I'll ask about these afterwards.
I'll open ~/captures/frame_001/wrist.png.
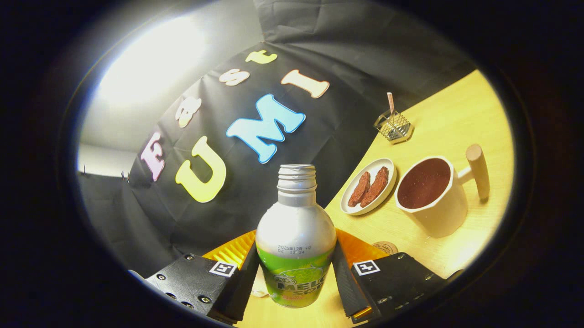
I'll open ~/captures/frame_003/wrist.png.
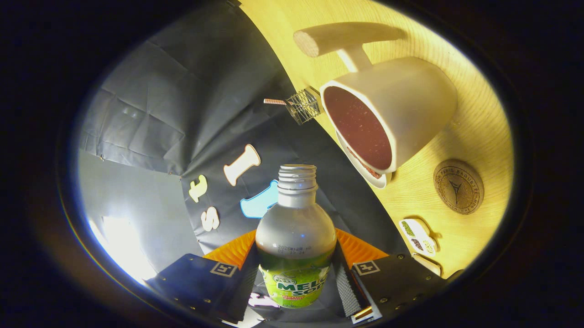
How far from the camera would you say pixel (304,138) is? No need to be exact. Around 691 millimeters
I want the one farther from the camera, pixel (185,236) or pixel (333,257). Pixel (185,236)
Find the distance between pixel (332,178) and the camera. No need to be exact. Around 595 millimeters
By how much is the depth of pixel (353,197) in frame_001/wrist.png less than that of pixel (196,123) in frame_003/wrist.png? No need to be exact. 410 millimeters
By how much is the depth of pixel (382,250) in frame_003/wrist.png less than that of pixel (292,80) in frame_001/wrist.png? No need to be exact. 262 millimeters
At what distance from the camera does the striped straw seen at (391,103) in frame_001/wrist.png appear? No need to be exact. Around 370 millimeters
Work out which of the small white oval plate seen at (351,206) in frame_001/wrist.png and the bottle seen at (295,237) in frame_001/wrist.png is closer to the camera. The bottle
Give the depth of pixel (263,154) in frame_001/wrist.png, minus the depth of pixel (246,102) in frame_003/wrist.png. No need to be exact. -101 millimeters
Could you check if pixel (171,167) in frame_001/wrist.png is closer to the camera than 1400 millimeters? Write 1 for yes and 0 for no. 1
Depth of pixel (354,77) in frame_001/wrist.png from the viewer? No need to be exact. Around 684 millimeters
